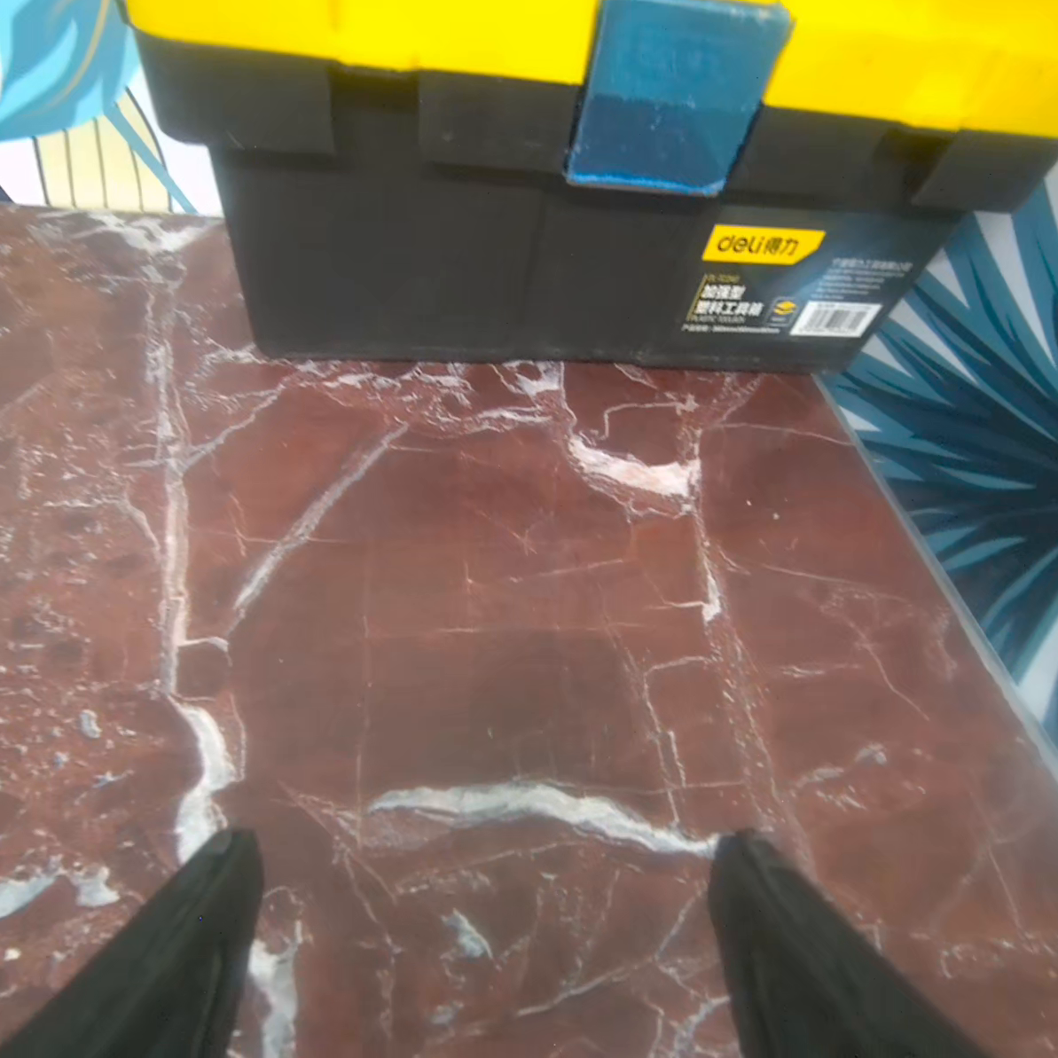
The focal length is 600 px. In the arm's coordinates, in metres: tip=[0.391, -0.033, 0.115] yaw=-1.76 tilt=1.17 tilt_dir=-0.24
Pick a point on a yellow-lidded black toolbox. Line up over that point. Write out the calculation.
Yellow-lidded black toolbox: pixel (677, 180)
Going straight down, the gripper lands at: (439, 950)
Error right in the image ≈ 0.071 m
Error up in the image ≈ 0.223 m
Image right, in the arm's axes = (cos(yaw), sin(yaw)) = (cos(-1.76), sin(-1.76)) = (-0.188, -0.982)
Image up, in the arm's axes = (-sin(yaw), cos(yaw)) = (0.982, -0.188)
Move = error right × image right + error up × image up = 0.071 × (-0.188, -0.982) + 0.223 × (0.982, -0.188) = (0.206, -0.112) m
New position = tip + move = (0.391, -0.033) + (0.206, -0.112) = (0.597, -0.145) m
Distance to move = √(0.206² + (-0.112)²) = 0.234 m
Lined up before the move (within 0.02 m)? 0.234 ≥ 0.02, so no
